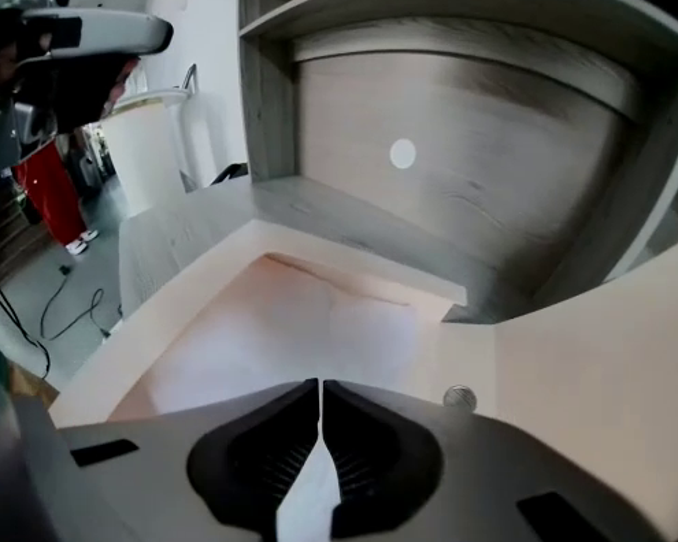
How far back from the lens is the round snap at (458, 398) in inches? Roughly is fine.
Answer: 6
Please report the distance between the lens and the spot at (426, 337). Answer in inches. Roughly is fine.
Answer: 8
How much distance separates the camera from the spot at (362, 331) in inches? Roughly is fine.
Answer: 8
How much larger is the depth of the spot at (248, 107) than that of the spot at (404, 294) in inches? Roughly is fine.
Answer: 7
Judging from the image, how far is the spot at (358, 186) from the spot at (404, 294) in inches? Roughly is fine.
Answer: 12
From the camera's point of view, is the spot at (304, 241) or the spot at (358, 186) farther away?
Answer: spot at (358, 186)
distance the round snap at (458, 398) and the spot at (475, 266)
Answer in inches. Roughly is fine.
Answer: 9
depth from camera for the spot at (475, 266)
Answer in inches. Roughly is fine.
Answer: 12
